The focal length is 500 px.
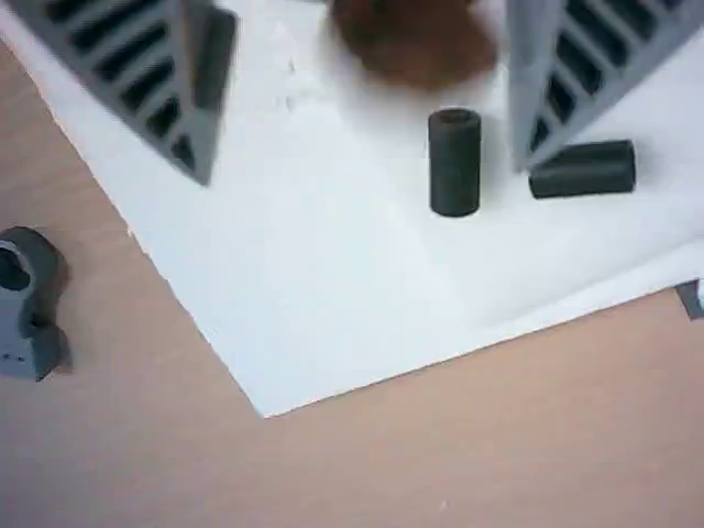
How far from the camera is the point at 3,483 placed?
258 millimetres

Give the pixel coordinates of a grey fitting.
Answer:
(24, 301)

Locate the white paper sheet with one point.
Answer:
(330, 297)
